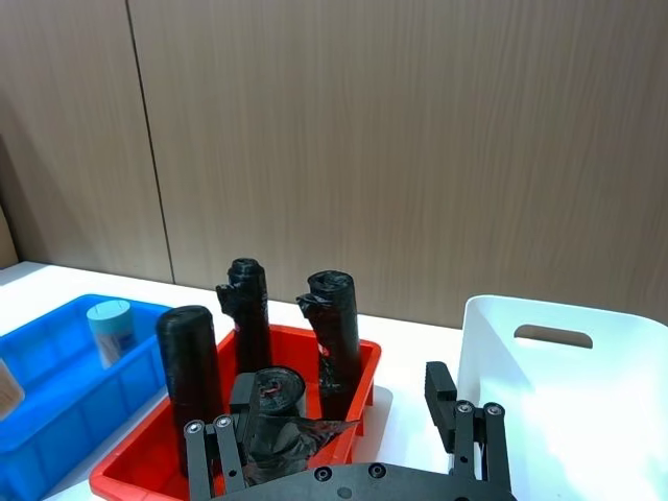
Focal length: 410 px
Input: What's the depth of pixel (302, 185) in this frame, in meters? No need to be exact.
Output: Approximately 0.61 m.
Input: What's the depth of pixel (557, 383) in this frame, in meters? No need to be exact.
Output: Approximately 0.46 m.
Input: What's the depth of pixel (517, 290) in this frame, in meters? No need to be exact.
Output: Approximately 0.57 m.
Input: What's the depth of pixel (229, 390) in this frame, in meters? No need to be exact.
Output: Approximately 0.46 m.
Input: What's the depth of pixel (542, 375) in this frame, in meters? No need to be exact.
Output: Approximately 0.47 m.
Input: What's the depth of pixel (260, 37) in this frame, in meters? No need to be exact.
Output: Approximately 0.56 m.
